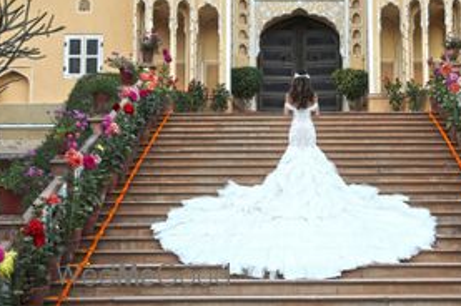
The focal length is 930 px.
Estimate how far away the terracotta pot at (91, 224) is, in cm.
1120.7
